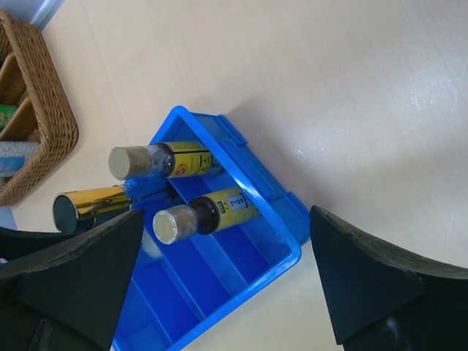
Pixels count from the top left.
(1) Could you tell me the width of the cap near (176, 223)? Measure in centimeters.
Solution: 2.5 cm
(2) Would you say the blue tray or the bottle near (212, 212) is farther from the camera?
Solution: the blue tray
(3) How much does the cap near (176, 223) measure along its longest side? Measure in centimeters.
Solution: 3.6 cm
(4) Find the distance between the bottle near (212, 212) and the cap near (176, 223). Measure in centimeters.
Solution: 4.6 cm
